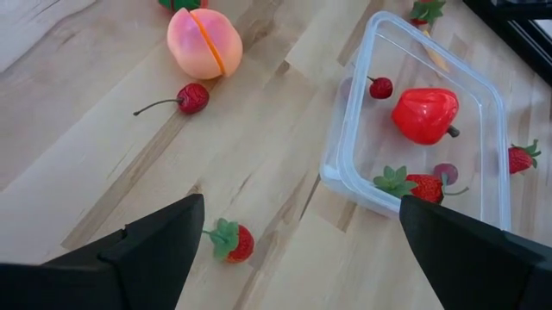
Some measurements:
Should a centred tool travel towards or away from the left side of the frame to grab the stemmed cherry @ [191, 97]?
Towards.
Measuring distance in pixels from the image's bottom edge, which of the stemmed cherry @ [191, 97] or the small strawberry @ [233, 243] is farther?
The stemmed cherry.
